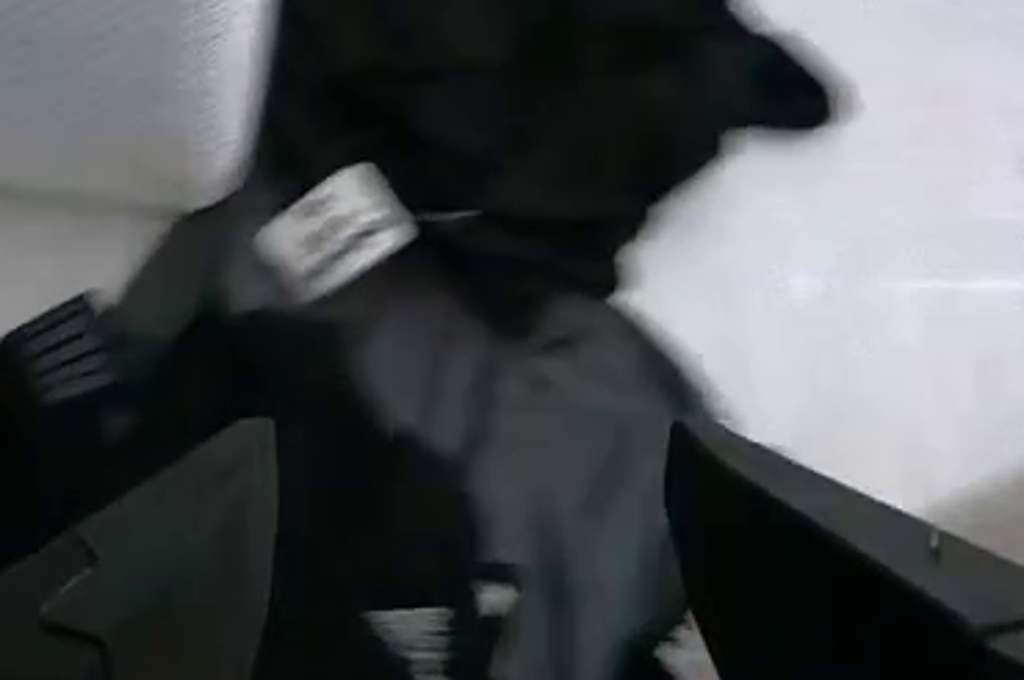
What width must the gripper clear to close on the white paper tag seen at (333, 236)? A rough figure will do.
4 cm
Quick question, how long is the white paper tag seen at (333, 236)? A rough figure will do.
6 cm
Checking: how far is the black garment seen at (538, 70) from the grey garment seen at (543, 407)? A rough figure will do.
15 cm
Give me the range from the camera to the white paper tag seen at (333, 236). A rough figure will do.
36 cm
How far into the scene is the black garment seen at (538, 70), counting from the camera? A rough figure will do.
39 cm
